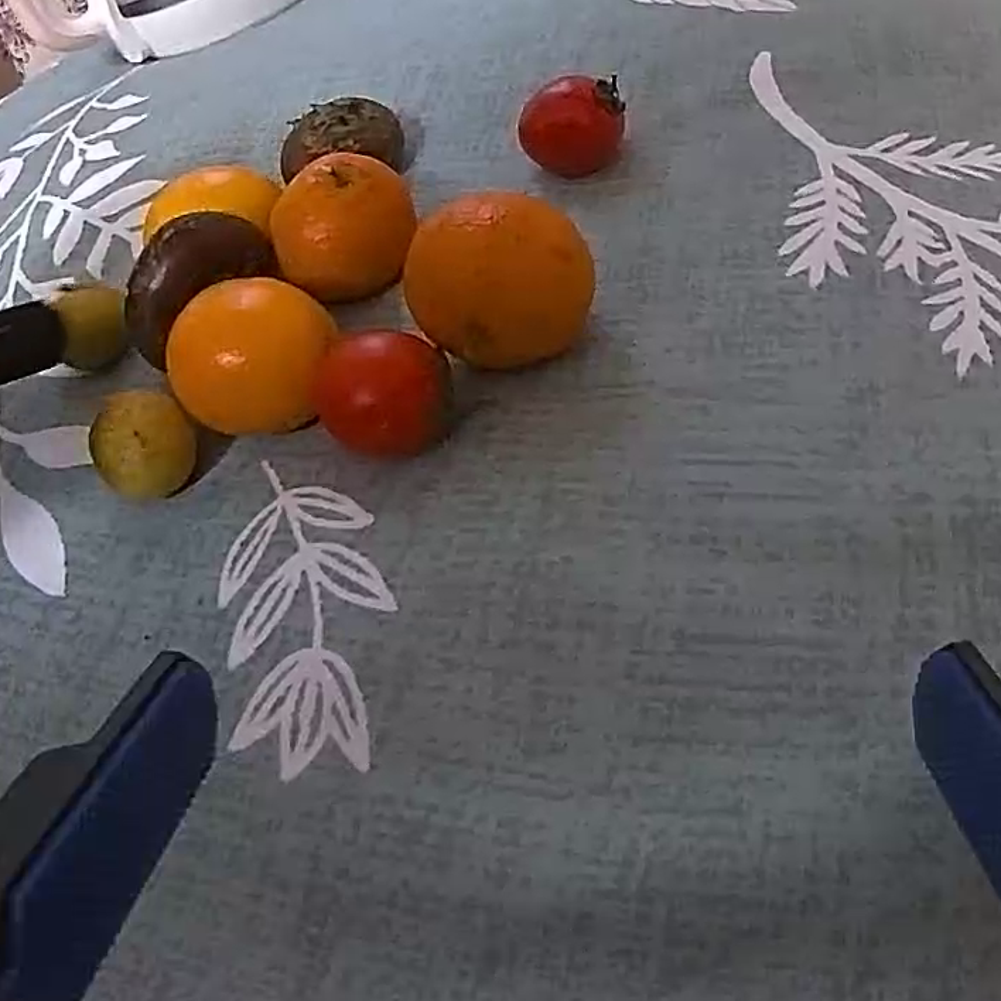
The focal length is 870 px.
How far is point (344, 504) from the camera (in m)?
0.17
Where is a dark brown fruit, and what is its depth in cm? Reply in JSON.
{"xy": [191, 282], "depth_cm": 19.6}
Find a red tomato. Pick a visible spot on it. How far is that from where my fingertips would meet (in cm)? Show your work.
Where the fingertips would meet: pixel (570, 648), depth ≈ 12.9 cm
Red tomato: pixel (382, 390), depth ≈ 17.2 cm
Ahead = object depth - fingertip depth = 17.2 - 12.9 = 4.3 cm
Right of the fingertips ≈ -3.7 cm
Down from the fingertips ≈ -4.0 cm
Distance = sqrt(ahead^2 + right^2 + down^2) = sqrt(4.3^2 + (-3.7)^2 + (-4.0)^2) = 6.9 cm
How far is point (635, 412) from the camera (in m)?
0.17
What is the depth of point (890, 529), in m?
0.14
